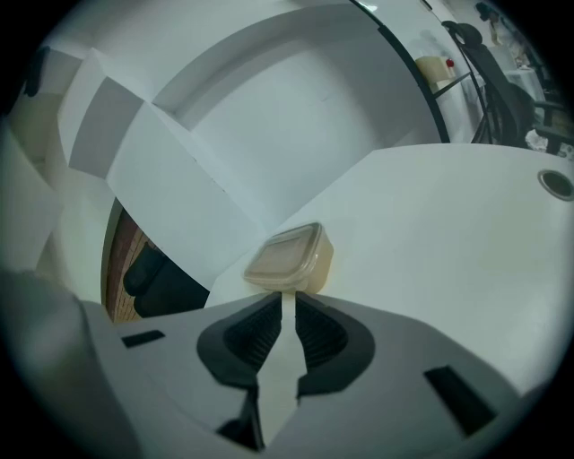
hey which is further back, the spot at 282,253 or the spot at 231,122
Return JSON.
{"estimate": "spot at 231,122"}
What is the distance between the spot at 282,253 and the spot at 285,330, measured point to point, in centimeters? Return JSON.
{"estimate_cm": 11.3}
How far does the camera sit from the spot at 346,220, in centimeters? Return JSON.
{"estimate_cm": 24.8}
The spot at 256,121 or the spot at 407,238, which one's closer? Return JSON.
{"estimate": "spot at 407,238"}
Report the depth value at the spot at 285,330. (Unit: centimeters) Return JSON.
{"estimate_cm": 15.6}
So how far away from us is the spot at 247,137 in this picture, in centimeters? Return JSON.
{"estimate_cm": 50.6}
